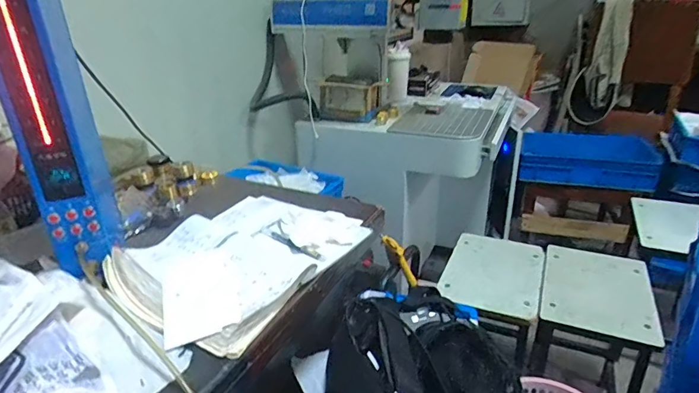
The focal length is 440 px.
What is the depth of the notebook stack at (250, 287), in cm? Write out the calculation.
Edges: (164, 335), (372, 231)
Real size ≈ 34.8 cm
Size in pixels = sqrt((372 - 164)^2 + (335 - 231)^2) = 233 px
Distance from the camera = focal length * real size / size in pixels = 440 * 34.8 / 233 = 65.7 cm
